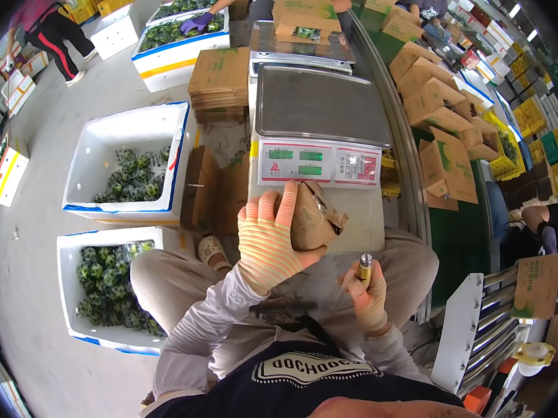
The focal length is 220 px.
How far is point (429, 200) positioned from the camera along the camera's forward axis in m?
0.52

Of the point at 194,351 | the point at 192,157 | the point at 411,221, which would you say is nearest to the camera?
the point at 194,351

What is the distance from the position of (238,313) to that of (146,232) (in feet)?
1.22

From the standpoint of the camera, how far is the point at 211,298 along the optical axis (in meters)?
0.28

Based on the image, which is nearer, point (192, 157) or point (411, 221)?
point (411, 221)

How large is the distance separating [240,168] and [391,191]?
0.70m

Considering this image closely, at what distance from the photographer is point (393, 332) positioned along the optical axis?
1.002ft

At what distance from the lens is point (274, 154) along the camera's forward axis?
1.594 ft

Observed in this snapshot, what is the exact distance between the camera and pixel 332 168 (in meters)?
0.50

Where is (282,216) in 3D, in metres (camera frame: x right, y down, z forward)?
(0.005, 0.011, 0.295)

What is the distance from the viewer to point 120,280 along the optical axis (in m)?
0.58

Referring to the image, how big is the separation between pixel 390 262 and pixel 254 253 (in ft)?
1.20

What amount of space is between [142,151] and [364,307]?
1.01m

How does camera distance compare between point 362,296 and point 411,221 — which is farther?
point 411,221

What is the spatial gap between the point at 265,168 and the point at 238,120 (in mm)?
570

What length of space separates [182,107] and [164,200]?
318 mm

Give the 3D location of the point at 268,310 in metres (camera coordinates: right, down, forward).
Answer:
(-0.039, 0.390, 0.759)

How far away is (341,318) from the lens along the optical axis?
0.50 metres

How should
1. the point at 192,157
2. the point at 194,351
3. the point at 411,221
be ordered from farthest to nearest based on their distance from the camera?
the point at 192,157
the point at 411,221
the point at 194,351

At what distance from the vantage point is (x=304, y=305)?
0.77m

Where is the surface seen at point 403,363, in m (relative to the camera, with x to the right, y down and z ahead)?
(0.251, 0.305, 0.288)

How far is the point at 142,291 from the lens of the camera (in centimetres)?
30.8
